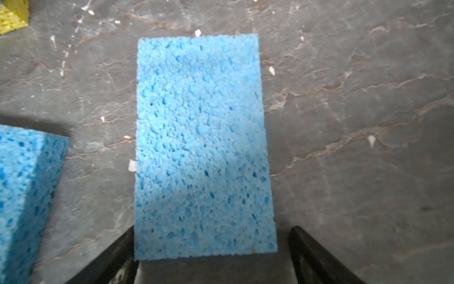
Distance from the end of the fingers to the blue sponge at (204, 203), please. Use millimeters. 29 mm
